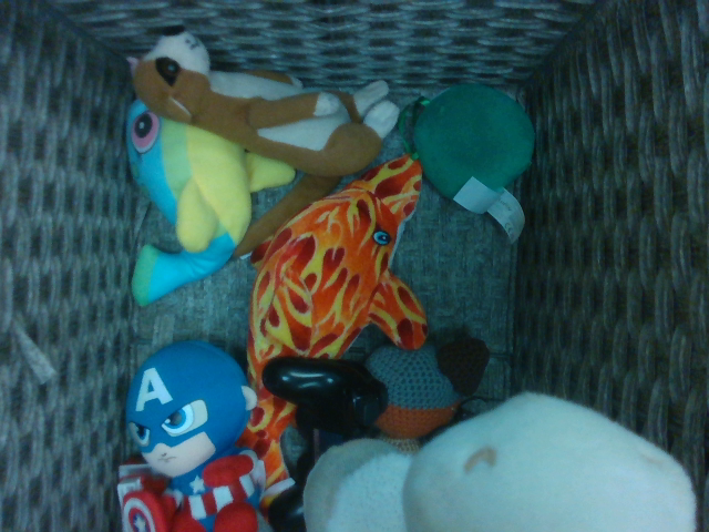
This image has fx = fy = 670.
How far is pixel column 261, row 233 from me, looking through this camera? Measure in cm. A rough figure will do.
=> Around 43 centimeters.
